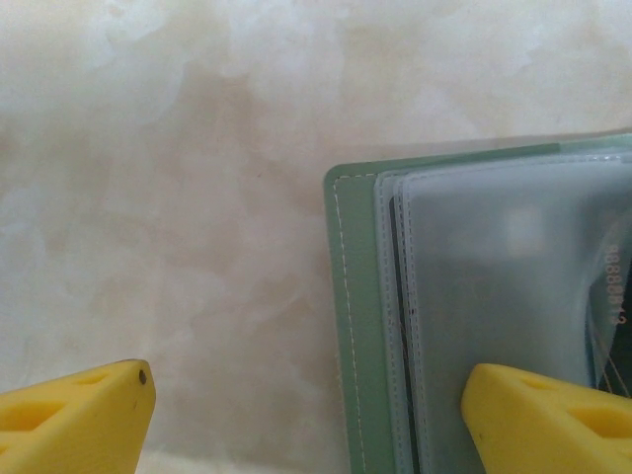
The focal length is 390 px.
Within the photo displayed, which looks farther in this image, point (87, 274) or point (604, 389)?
point (87, 274)

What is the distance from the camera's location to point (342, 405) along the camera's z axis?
0.343 feet

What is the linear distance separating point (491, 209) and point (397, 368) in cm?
4.3

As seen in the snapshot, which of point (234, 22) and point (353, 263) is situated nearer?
point (353, 263)

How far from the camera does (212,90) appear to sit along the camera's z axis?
0.113m

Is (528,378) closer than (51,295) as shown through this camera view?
Yes

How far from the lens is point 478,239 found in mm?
90

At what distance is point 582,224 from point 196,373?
0.350 feet

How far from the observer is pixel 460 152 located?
10.1 cm

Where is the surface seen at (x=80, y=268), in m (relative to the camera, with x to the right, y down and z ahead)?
(-0.070, 0.009, 0.118)

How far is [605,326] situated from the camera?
8.8cm

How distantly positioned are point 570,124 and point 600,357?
0.188ft

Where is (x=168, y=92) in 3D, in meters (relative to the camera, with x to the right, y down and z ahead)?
(-0.042, -0.044, 0.115)

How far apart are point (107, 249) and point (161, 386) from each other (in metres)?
0.044

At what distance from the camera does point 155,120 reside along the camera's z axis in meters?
0.116

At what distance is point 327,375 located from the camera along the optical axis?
0.105 metres

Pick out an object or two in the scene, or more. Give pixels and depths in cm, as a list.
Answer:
- grey-green card holder [354, 326]: 9.2 cm

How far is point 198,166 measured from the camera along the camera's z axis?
113 mm
